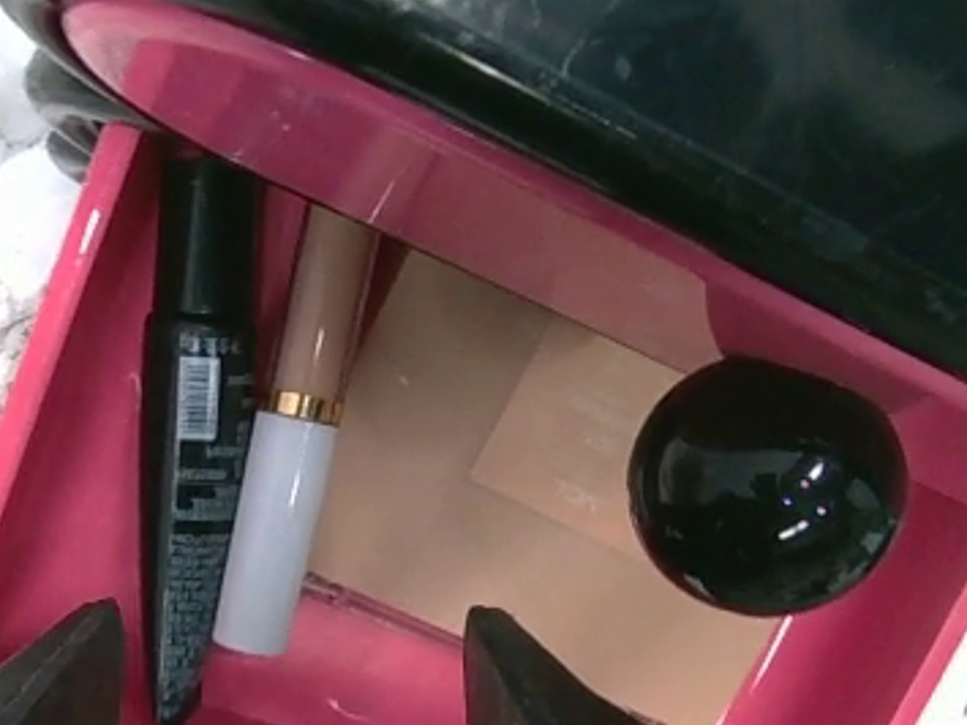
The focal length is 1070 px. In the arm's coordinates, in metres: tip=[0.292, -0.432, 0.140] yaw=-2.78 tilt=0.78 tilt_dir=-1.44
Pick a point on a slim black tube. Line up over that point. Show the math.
Slim black tube: at (194, 440)
Where the gripper would land: (264, 590)
Offset right in the picture ~ -0.010 m
Offset up in the picture ~ 0.024 m
Picture right, in the arm's axes = (cos(yaw), sin(yaw)) = (cos(-2.78), sin(-2.78)) = (-0.935, -0.354)
Picture up, in the arm's axes = (-sin(yaw), cos(yaw)) = (0.354, -0.935)
Move = offset right * picture right + offset up * picture up = -0.010 * (-0.935, -0.354) + 0.024 * (0.354, -0.935) = (0.018, -0.019) m
Goal = tip + move = (0.292, -0.432) + (0.018, -0.019) = (0.310, -0.451) m
Length of the move = sqrt(0.018**2 + (-0.019)**2) = 0.026 m
Lined up before the move (within 0.02 m)? 0.026 >= 0.02, so no
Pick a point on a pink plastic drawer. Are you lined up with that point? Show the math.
Pink plastic drawer: at (6, 521)
Where the gripper would land: (264, 590)
Offset right in the picture ~ -0.039 m
Offset up in the picture ~ 0.013 m
Picture right, in the arm's axes = (cos(yaw), sin(yaw)) = (cos(-2.78), sin(-2.78)) = (-0.935, -0.354)
Picture up, in the arm's axes = (-sin(yaw), cos(yaw)) = (0.354, -0.935)
Move = offset right * picture right + offset up * picture up = -0.039 * (-0.935, -0.354) + 0.013 * (0.354, -0.935) = (0.041, 0.002) m
Goal = tip + move = (0.292, -0.432) + (0.041, 0.002) = (0.333, -0.430) m
Length of the move = sqrt(0.041**2 + 0.002**2) = 0.041 m
Lined up (within 0.02 m)? 0.041 >= 0.02, so no
